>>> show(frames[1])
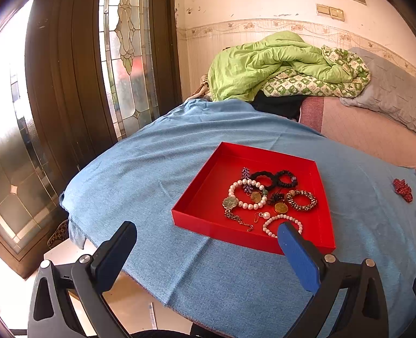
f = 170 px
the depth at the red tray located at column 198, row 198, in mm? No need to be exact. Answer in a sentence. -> From the lens, the red tray located at column 198, row 198 is about 287 millimeters away.
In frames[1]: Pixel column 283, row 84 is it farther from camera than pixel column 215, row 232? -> yes
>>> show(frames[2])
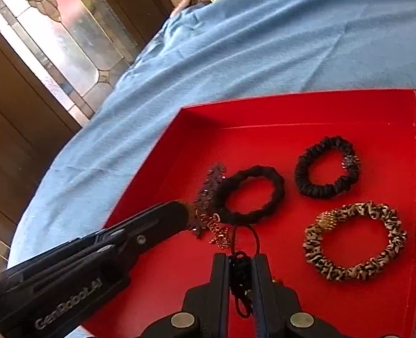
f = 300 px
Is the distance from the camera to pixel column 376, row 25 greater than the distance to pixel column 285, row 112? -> yes
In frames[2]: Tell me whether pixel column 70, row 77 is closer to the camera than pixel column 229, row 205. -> no
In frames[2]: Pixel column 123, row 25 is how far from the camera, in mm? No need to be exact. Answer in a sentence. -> Looking through the camera, pixel column 123, row 25 is about 968 millimeters away.
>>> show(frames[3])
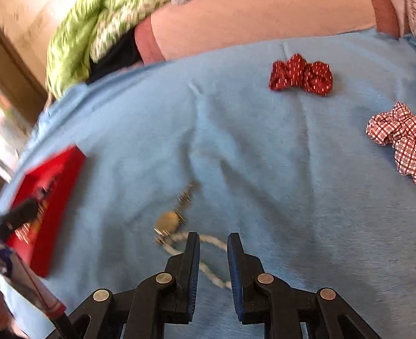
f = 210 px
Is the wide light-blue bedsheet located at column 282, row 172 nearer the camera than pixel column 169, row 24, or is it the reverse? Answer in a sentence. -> Of the wide light-blue bedsheet located at column 282, row 172 and pixel column 169, row 24, the shallower in depth is the wide light-blue bedsheet located at column 282, row 172.
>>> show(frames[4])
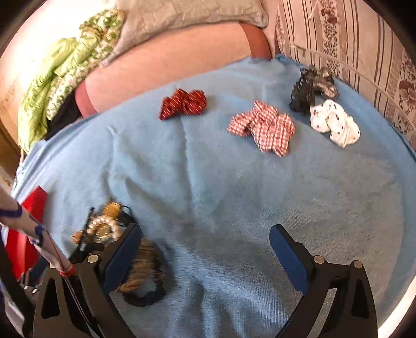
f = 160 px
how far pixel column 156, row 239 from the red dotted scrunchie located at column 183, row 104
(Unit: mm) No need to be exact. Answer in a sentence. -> The distance separating pixel column 156, row 239 and the red dotted scrunchie located at column 183, row 104 is roughly 222 millimeters.
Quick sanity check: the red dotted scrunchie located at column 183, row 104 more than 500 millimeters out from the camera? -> no
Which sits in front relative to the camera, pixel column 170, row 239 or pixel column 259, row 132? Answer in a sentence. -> Depth-wise, of pixel column 170, row 239 and pixel column 259, row 132, the nearer is pixel column 170, row 239.
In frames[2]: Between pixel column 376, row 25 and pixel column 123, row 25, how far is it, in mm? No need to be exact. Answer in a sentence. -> The direct distance between pixel column 123, row 25 and pixel column 376, row 25 works out to 908 millimeters.
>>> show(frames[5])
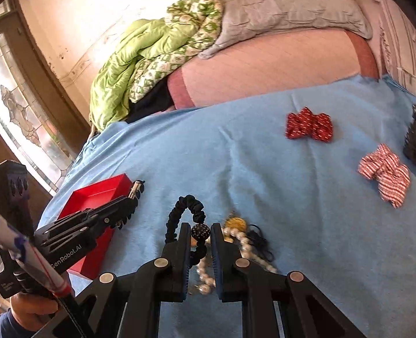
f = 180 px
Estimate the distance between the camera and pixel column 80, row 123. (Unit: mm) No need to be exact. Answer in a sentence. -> The distance between the lens and pixel column 80, row 123 is 1062 millimeters.
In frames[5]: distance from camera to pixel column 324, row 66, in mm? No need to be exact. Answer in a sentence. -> Pixel column 324, row 66 sits 406 millimeters from the camera.
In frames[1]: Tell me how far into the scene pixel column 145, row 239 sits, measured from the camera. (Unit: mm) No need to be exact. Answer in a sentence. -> Pixel column 145, row 239 appears at a camera distance of 229 millimeters.
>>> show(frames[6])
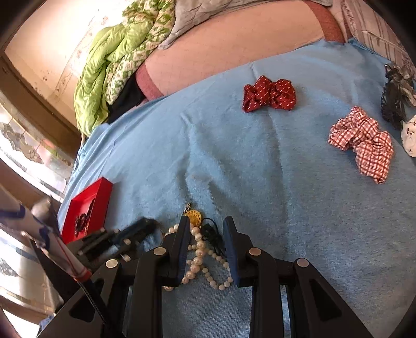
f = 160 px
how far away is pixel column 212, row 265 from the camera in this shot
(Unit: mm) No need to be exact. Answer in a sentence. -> In this image, the depth of pixel column 212, row 265 is roughly 148 millimeters.
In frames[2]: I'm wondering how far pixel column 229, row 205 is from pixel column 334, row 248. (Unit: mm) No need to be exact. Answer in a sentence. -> Between pixel column 334, row 248 and pixel column 229, row 205, the distance is 93 millimeters.
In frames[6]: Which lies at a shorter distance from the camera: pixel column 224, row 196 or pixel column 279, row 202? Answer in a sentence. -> Between pixel column 224, row 196 and pixel column 279, row 202, the lens is nearest to pixel column 279, row 202.
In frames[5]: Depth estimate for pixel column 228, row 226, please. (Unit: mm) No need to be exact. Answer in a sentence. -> The estimated depth of pixel column 228, row 226 from the camera is 216 millimeters.
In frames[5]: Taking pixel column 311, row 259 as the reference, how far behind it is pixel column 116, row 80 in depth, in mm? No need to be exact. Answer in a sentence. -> The difference in camera distance, pixel column 116, row 80 minus pixel column 311, row 259, is 514 millimeters.
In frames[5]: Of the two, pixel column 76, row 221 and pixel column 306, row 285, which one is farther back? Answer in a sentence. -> Measured from the camera, the farther of pixel column 76, row 221 and pixel column 306, row 285 is pixel column 76, row 221.
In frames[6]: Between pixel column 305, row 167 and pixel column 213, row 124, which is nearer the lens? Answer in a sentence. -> For pixel column 213, row 124 versus pixel column 305, row 167, closer to the camera is pixel column 305, row 167.
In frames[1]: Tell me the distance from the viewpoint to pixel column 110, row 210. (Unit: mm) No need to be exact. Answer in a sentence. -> The distance between the camera and pixel column 110, row 210 comes out to 273 millimeters.
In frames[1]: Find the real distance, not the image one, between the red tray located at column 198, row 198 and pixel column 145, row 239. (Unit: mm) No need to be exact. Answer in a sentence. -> The direct distance between the red tray located at column 198, row 198 and pixel column 145, row 239 works out to 113 millimeters.
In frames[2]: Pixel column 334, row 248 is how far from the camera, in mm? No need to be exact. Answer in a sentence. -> Relative to the camera, pixel column 334, row 248 sits at a depth of 167 millimeters.
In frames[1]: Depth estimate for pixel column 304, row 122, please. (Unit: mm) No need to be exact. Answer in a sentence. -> From the lens, pixel column 304, row 122 is about 652 millimeters away.
